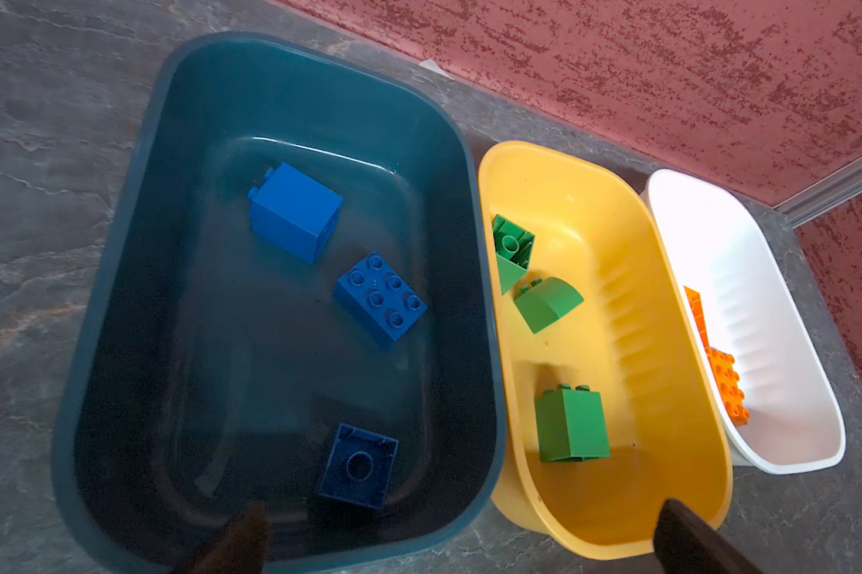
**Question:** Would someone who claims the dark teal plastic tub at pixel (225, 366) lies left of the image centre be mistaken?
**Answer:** No

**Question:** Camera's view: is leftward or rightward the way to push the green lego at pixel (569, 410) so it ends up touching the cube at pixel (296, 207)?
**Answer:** Leftward

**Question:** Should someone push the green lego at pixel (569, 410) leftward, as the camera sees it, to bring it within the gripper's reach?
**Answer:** Yes

